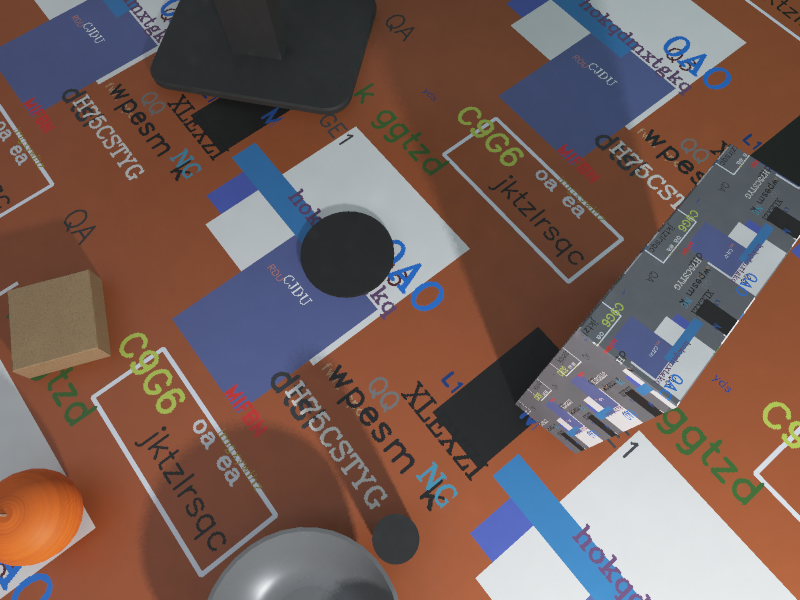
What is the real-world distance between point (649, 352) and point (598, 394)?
59mm

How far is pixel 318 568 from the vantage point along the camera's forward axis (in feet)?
1.52

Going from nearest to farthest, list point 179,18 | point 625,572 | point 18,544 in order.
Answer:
1. point 18,544
2. point 625,572
3. point 179,18

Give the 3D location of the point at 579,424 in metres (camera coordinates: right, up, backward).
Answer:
(0.131, -0.091, -0.437)

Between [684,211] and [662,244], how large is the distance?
0.088ft

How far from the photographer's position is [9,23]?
67.6 cm

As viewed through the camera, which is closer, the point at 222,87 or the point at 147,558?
the point at 147,558

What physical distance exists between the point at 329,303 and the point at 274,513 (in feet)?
0.61

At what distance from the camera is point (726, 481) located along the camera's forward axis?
489 millimetres

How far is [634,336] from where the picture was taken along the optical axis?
0.32m

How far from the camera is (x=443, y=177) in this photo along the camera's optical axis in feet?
1.96

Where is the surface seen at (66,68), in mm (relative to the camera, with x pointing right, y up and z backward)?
(-363, 252, -652)

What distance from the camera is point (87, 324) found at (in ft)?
1.70

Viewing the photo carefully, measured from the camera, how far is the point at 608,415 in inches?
15.14

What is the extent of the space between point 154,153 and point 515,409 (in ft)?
1.43

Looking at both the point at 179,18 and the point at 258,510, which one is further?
the point at 179,18

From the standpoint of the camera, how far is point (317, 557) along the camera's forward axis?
1.508 feet

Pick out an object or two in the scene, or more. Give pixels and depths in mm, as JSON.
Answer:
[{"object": "box", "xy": [58, 324], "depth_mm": 518}]
